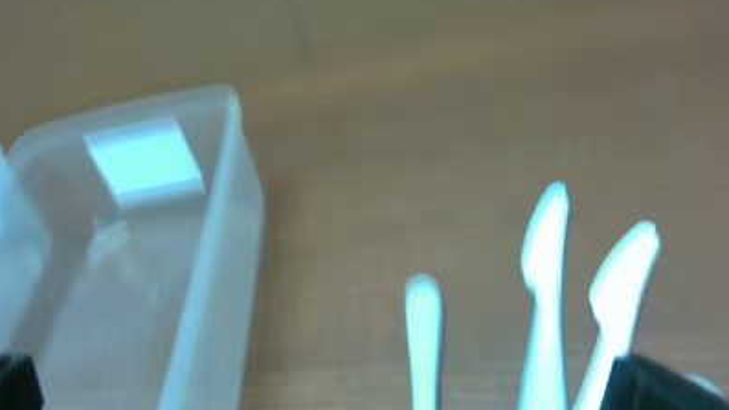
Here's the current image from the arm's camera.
What distance separates point [158, 70] from the camera (centimeters)?
Answer: 64.4 cm
What distance separates point [483, 374] from the camera (centimeters)?
Answer: 33.9 cm
What distance separates point [269, 267] from the camera (centimeters)?
Answer: 43.0 cm
What distance separates point [474, 256] from the camera (centimeters)?
Answer: 39.6 cm
What distance separates point [691, 68] from the camera (centimeters)?
Answer: 47.5 cm
What distance separates point [715, 146] from the camera (centimeters)?
Answer: 41.6 cm
Now find how far point [269, 267] is from point [158, 70]. In centimeters, please.
Answer: 33.2 cm
